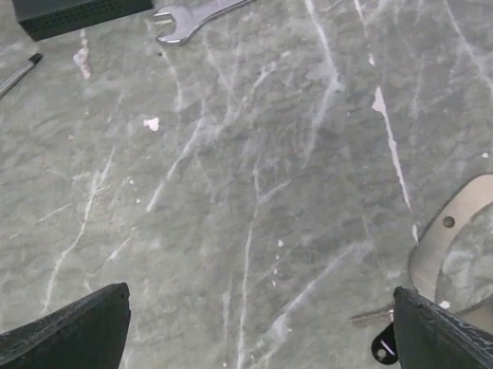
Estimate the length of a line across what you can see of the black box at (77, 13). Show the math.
Actual size ≈ 8.7 cm
Edge pixels: (16, 13), (135, 13)
Apparent size = 135 − 16 = 119 px
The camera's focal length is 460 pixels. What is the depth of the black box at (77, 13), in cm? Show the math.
Depth = focal length × actual size / apparent size = 460 × 8.7 / 119 = 33.6 cm
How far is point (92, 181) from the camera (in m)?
0.345
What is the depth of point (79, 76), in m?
0.358
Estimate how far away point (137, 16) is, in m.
0.367
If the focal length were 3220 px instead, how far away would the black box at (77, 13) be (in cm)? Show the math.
Depth = focal length × actual size / apparent size = 3220 × 8.7 / 119 = 235.4 cm
